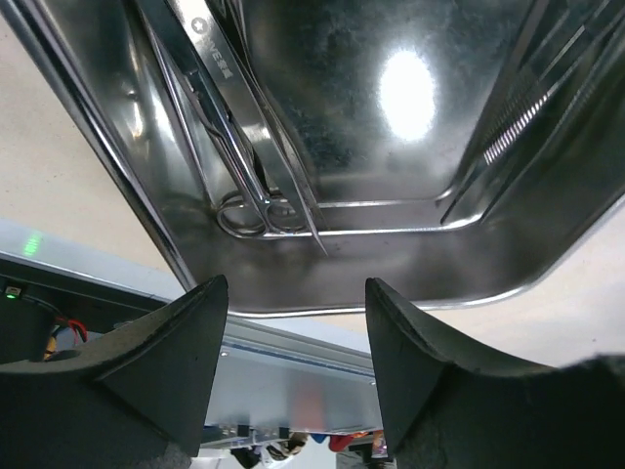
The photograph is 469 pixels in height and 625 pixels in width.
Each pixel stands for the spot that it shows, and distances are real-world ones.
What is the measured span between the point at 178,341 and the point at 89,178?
110 millimetres

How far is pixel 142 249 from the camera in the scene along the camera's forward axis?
21.8cm

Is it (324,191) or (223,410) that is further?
(223,410)

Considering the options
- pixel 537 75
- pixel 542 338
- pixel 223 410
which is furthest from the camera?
pixel 223 410

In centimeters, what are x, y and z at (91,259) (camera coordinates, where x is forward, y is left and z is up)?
(22.7, 13.1, -1.2)

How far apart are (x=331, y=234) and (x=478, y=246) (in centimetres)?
7.7

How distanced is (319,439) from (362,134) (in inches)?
55.28

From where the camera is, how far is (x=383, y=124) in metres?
0.147

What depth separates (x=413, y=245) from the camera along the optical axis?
207 mm

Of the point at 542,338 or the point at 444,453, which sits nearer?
the point at 444,453

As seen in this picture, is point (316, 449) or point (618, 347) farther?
point (316, 449)

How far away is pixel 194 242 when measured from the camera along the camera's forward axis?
0.587 feet

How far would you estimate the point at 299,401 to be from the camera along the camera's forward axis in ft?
2.088

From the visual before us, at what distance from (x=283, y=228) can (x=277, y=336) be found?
183 mm

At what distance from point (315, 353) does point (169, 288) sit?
0.640 ft

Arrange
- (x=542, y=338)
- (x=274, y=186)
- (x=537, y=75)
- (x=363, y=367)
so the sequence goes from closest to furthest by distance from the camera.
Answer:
(x=537, y=75) → (x=274, y=186) → (x=542, y=338) → (x=363, y=367)

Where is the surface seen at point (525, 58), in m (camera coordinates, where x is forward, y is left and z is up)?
(0.126, -0.071, 0.060)

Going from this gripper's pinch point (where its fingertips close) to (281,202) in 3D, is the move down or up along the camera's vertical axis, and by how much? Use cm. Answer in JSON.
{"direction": "up", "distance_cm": 3.4}

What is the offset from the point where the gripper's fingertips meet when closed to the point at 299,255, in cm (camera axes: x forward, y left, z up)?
(5.7, 0.1, 0.8)

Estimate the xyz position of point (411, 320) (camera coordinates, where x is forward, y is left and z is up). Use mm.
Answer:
(96, -25, -20)

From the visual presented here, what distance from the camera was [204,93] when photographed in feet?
0.429

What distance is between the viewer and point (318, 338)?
363 millimetres

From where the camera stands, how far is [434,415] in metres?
0.067

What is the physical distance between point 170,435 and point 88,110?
7.7cm

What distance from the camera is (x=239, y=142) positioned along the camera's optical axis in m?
0.150

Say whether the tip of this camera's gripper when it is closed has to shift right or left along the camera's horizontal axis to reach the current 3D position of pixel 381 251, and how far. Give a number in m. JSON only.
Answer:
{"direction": "right", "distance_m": 0.043}

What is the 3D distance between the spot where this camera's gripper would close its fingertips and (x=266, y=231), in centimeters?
5.6
